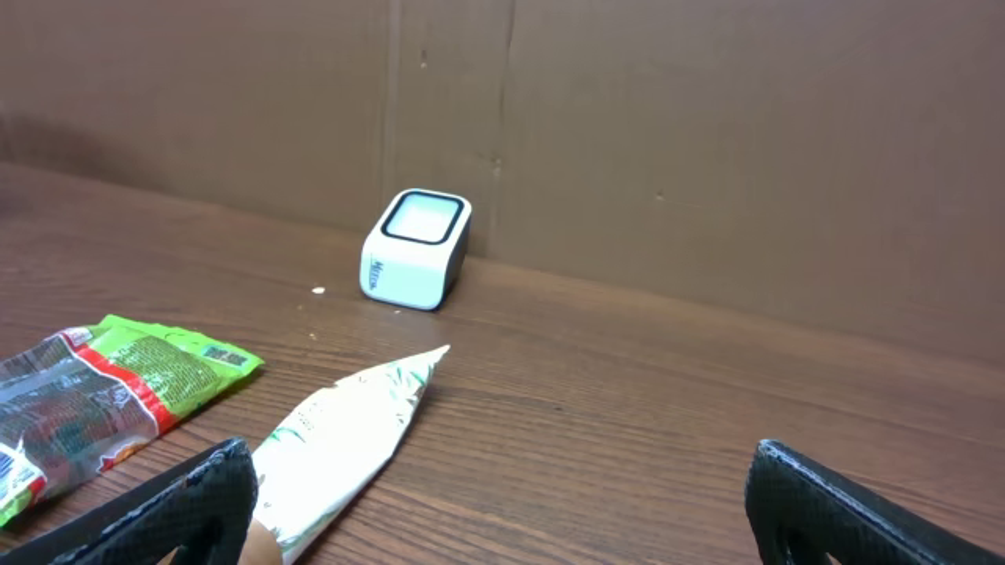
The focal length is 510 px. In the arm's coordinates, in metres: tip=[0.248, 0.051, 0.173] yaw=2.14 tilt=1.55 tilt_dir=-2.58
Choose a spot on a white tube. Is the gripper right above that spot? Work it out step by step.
White tube: pixel (330, 446)
Spot straight below the gripper: below the picture
Offset right in the picture ≈ -0.081 m
Offset up in the picture ≈ 0.153 m
Picture right, in the arm's axes = (cos(yaw), sin(yaw)) = (cos(2.14), sin(2.14)) = (-0.539, 0.842)
Picture up, in the arm's axes = (-sin(yaw), cos(yaw)) = (-0.842, -0.539)
Move = offset right · picture right + offset up · picture up = -0.081 · (-0.539, 0.842) + 0.153 · (-0.842, -0.539) = (-0.085, -0.151) m
Goal = tip + move = (0.248, 0.051) + (-0.085, -0.151) = (0.163, -0.100) m
Length of the move = √((-0.085)² + (-0.151)²) = 0.173 m
Lined up (within 0.02 m)? 0.173 ≥ 0.02, so no
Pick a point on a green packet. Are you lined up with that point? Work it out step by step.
Green packet: pixel (99, 390)
Spot straight below the gripper: below the picture
Offset right in the picture ≈ -0.235 m
Offset up in the picture ≈ 0.184 m
Picture right, in the arm's axes = (cos(yaw), sin(yaw)) = (cos(2.14), sin(2.14)) = (-0.539, 0.842)
Picture up, in the arm's axes = (-sin(yaw), cos(yaw)) = (-0.842, -0.539)
Move = offset right · picture right + offset up · picture up = -0.235 · (-0.539, 0.842) + 0.184 · (-0.842, -0.539) = (-0.028, -0.297) m
Goal = tip + move = (0.248, 0.051) + (-0.028, -0.297) = (0.220, -0.246) m
Length of the move = √((-0.028)² + (-0.297)²) = 0.298 m
Lined up (within 0.02 m)? 0.298 ≥ 0.02, so no
